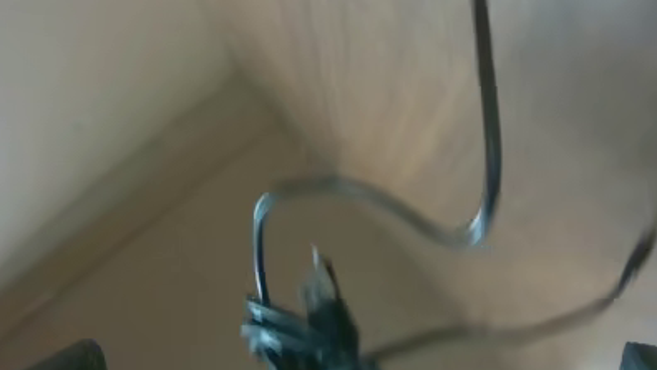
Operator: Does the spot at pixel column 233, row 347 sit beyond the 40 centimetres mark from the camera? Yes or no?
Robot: yes
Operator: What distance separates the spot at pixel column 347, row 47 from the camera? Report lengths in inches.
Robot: 15.9
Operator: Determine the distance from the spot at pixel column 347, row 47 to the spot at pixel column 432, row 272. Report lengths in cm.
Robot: 50.1
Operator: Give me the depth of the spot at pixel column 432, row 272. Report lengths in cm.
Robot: 82.0
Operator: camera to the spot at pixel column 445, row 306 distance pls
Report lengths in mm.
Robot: 881
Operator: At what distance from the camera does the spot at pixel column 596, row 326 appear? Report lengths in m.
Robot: 0.398
